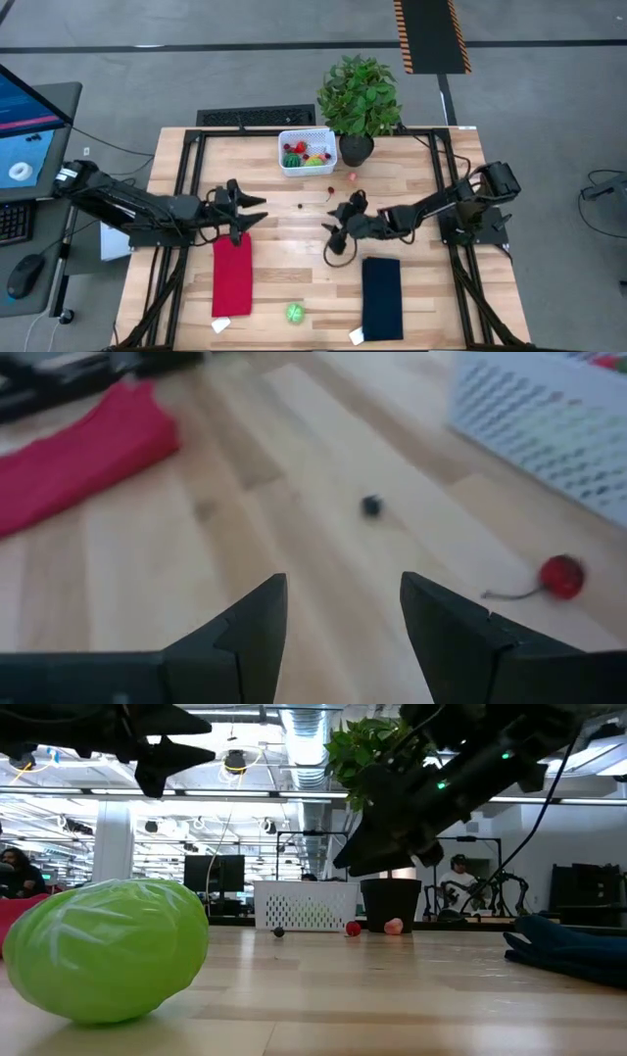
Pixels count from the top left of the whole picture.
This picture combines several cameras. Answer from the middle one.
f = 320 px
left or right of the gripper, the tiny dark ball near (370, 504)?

right

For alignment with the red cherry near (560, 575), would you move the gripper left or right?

right

